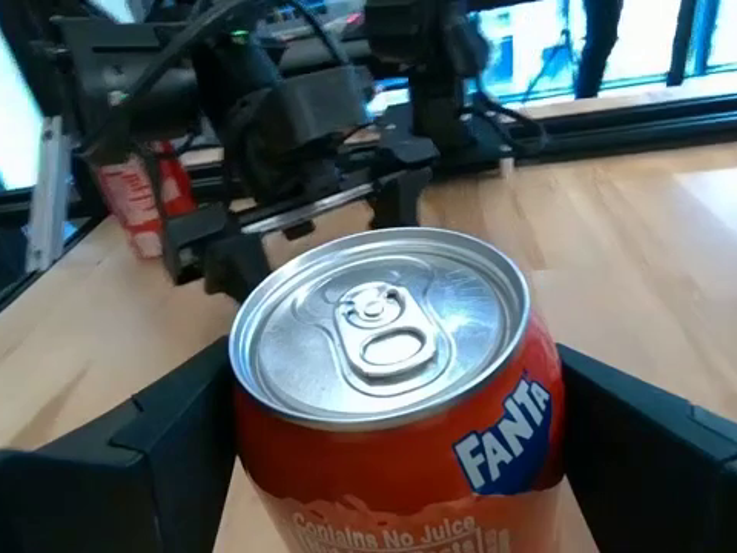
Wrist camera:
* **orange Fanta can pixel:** 384,383
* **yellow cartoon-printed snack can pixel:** Can't see any yellow cartoon-printed snack can
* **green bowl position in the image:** No green bowl in this image
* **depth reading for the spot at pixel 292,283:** 9.8 cm
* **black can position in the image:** Can't see any black can
